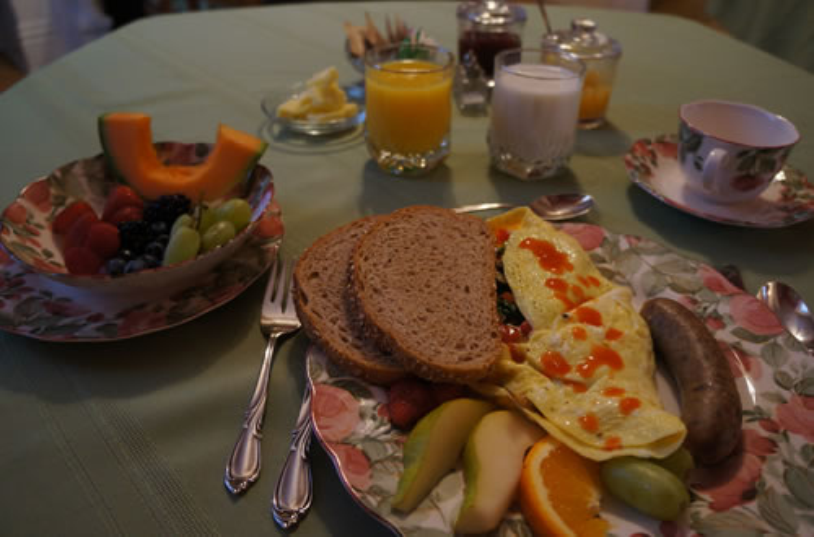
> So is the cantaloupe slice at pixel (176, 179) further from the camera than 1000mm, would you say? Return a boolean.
False
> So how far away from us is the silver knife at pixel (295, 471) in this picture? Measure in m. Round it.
0.37
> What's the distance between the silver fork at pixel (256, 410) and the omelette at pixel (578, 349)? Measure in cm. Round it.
18
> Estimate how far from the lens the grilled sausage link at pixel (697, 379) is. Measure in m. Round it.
0.40
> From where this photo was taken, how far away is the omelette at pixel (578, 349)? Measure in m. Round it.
0.42
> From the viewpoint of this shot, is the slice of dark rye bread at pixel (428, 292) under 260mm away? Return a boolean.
False
